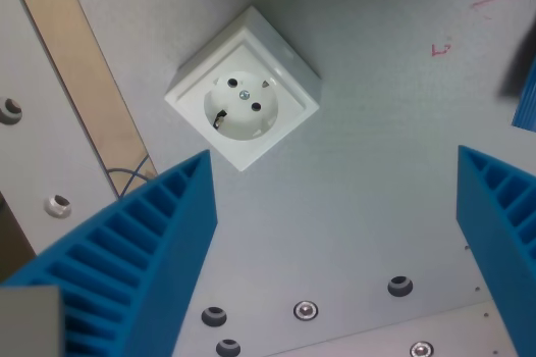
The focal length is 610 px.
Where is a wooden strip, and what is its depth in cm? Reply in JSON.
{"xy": [71, 41], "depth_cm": 43.8}
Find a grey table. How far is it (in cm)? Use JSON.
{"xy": [387, 133], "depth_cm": 47.9}
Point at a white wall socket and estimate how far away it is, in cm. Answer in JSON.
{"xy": [243, 89], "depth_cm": 41.6}
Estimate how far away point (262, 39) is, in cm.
39.3
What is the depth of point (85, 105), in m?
0.46
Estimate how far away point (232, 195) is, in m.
0.50
